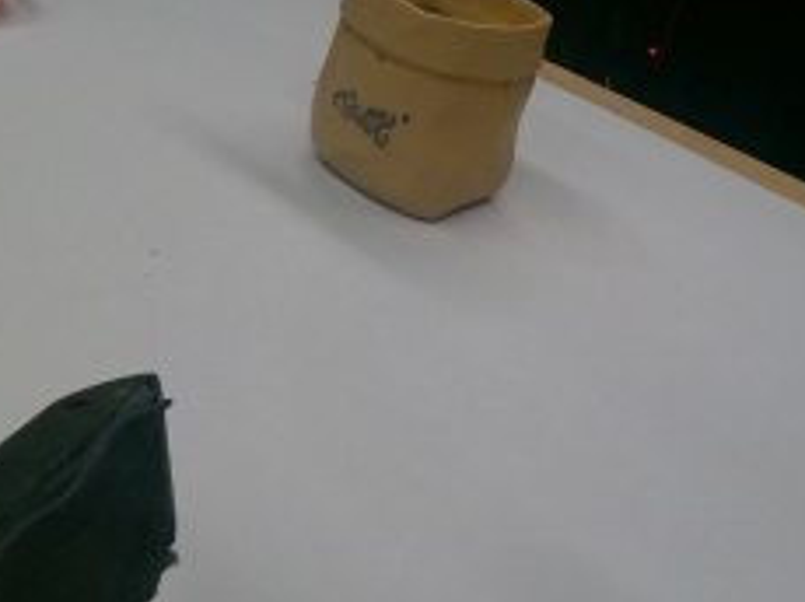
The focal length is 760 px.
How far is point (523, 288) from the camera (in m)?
0.275
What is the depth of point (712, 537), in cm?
19.9
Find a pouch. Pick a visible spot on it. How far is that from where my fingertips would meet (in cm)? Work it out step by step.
Where the fingertips would meet: at (495, 401), depth ≈ 11.2 cm
Pouch: at (425, 103), depth ≈ 26.9 cm
Ahead = object depth − fingertip depth = 26.9 − 11.2 = 15.7 cm
Right of the fingertips ≈ -1.2 cm
Down from the fingertips ≈ -9.6 cm
Total distance = √(ahead² + right² + down²) = √(15.7² + (-1.2)² + (-9.6)²) = 18.4 cm
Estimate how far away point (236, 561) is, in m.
0.165
